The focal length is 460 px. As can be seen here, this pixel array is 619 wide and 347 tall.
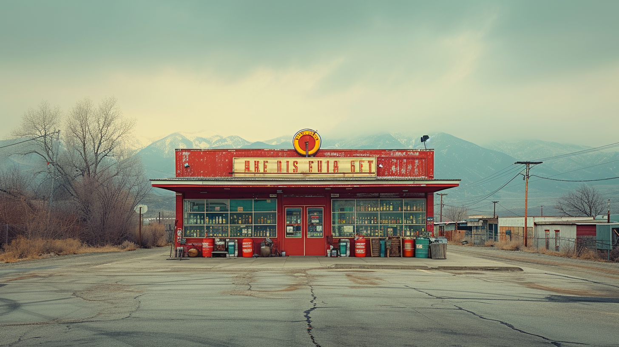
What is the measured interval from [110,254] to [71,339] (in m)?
24.2

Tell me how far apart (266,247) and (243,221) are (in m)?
1.87

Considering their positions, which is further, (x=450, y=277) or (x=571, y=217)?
(x=571, y=217)

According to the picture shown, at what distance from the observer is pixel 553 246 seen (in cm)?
3844

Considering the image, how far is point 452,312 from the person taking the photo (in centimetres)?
936

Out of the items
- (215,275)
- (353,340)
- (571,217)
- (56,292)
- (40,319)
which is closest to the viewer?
(353,340)

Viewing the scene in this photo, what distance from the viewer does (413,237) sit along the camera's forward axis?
2400 cm

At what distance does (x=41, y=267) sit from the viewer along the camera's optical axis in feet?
62.6

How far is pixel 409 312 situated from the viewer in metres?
9.28

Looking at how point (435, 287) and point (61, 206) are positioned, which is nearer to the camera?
point (435, 287)

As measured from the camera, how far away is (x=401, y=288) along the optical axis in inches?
501

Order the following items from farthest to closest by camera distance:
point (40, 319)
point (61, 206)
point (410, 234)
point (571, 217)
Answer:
point (571, 217) > point (61, 206) > point (410, 234) > point (40, 319)

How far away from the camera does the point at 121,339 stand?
7.02 m

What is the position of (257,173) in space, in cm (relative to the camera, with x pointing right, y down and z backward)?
(-271, 1, -2388)

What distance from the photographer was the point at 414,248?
23.4 meters

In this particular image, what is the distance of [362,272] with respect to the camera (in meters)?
17.0

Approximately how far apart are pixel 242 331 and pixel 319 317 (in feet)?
5.72

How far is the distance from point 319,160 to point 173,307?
15.2m

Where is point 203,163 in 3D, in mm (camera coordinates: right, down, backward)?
(-5599, -552, -24344)

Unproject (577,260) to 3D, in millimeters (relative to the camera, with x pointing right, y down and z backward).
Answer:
(16804, 5432, -28844)

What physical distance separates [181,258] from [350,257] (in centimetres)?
827

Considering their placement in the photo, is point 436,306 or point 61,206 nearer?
point 436,306

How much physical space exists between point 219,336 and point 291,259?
48.4 ft
